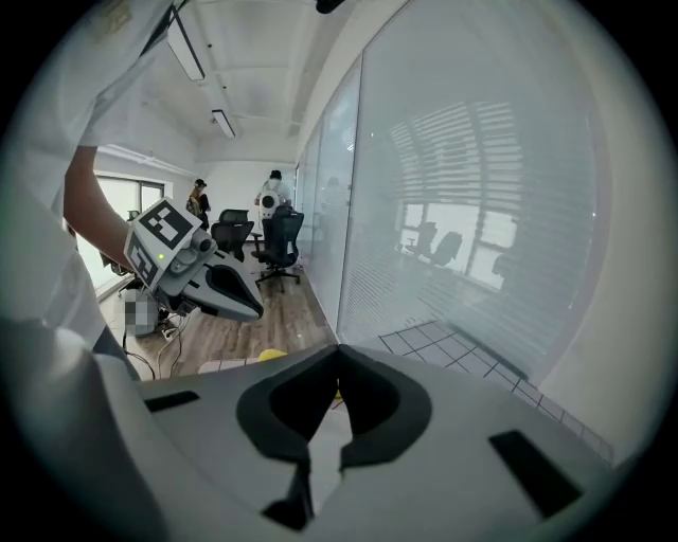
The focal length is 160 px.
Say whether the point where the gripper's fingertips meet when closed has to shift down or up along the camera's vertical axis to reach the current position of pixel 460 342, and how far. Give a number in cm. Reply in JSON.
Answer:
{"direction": "down", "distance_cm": 13.8}

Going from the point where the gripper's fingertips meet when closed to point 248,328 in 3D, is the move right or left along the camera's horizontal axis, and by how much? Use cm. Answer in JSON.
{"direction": "left", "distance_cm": 81.1}

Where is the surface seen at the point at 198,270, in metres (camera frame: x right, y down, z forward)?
(-0.179, 0.003, 0.168)

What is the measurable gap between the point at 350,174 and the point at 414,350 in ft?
3.467

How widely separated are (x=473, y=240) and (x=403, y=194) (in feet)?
1.097

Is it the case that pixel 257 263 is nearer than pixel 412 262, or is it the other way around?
pixel 412 262

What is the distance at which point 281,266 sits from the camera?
6.726 feet

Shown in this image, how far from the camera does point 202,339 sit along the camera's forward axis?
3.459 ft

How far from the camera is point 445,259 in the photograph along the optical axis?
428mm

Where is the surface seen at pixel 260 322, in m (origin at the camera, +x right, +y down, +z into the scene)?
(-0.750, 0.524, 1.410)

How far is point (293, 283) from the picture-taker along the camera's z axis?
2.327 meters

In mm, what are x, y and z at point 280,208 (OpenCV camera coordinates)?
(-719, -753, 1862)

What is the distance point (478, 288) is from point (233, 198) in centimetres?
508.8

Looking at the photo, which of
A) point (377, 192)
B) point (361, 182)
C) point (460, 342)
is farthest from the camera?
point (361, 182)

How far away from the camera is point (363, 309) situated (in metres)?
0.915

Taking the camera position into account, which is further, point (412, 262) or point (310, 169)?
point (310, 169)

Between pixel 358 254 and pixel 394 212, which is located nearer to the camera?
pixel 394 212

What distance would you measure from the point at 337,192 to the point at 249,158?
4133mm

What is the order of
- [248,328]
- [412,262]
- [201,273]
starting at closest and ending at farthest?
[201,273], [412,262], [248,328]

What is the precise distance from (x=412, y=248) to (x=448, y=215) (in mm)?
179

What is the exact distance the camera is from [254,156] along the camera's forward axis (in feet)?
11.683

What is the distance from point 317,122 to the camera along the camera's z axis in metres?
1.824

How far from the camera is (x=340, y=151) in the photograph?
43.61 inches

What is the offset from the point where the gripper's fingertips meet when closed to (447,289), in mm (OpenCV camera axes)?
(337, 11, 316)

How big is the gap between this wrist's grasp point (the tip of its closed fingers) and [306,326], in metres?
1.478

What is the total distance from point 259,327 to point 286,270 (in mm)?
1512

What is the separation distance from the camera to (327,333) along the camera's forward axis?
1.408m
